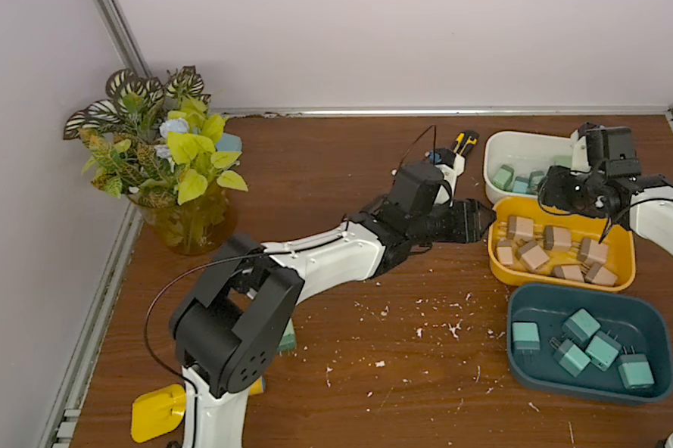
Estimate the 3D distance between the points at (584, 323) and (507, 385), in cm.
16.1
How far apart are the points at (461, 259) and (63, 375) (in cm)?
70.6
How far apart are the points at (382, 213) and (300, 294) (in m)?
0.250
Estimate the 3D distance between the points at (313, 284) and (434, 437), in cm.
38.9
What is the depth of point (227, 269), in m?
0.533
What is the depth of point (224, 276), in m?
0.532
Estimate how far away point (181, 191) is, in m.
0.813
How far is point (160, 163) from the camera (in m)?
0.895
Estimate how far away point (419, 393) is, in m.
0.852
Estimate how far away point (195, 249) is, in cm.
101.1
